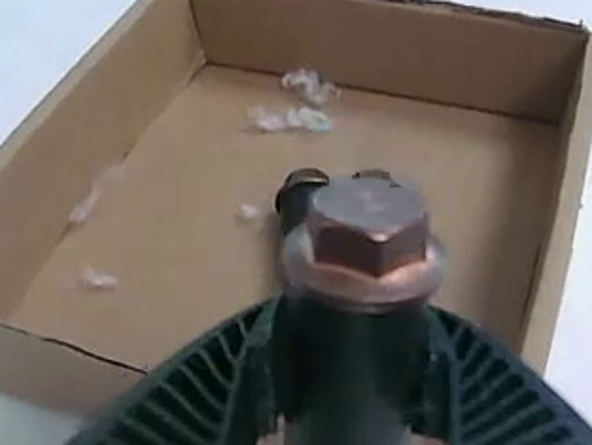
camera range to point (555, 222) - 207 mm
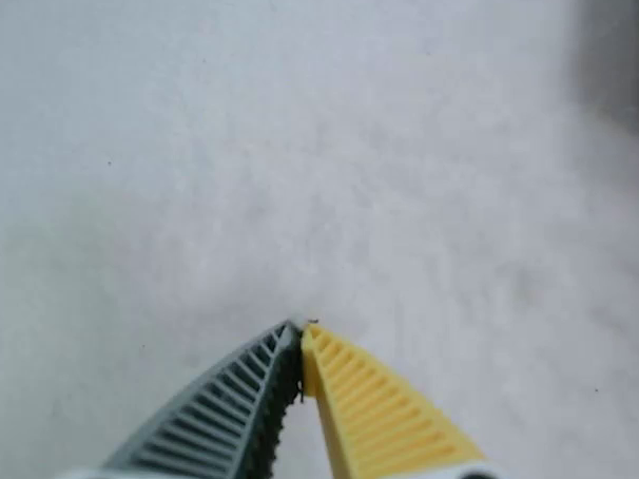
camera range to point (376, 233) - 185 mm
